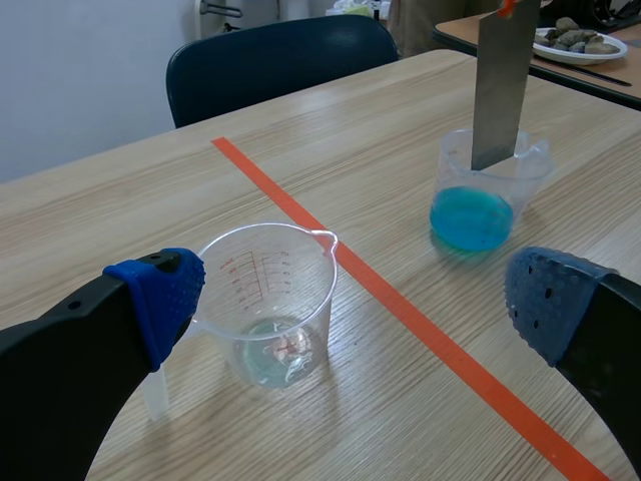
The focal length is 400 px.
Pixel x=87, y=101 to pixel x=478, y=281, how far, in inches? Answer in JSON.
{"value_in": 50.0}
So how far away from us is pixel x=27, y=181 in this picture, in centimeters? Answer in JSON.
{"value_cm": 47.0}
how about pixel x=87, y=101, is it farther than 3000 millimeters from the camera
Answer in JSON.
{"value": false}
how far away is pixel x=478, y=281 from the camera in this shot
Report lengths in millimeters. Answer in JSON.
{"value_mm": 345}
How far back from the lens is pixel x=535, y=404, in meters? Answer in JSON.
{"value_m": 0.266}
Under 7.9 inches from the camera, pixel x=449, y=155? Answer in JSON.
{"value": false}
